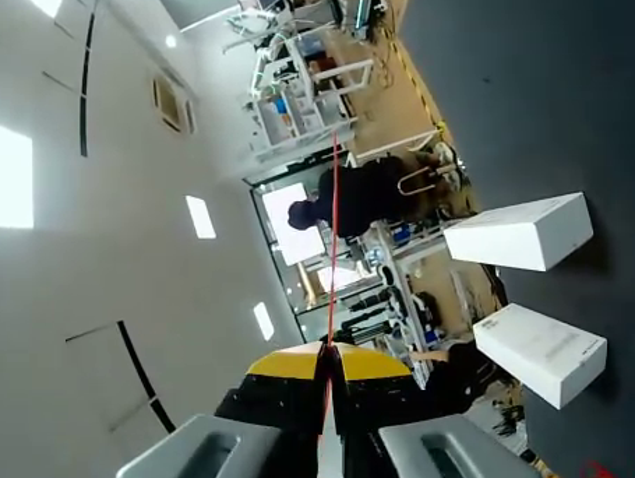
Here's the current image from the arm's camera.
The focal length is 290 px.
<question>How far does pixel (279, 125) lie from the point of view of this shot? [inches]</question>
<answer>roughly 183.6 inches</answer>
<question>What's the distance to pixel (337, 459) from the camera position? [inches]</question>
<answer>roughly 107.7 inches</answer>
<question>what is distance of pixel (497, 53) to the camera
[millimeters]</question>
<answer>roughly 308 millimeters</answer>
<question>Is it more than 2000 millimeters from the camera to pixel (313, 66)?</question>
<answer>yes</answer>
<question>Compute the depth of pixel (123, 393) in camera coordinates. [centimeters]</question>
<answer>roughly 139.6 centimeters</answer>
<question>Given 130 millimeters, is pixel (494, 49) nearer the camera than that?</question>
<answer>no</answer>
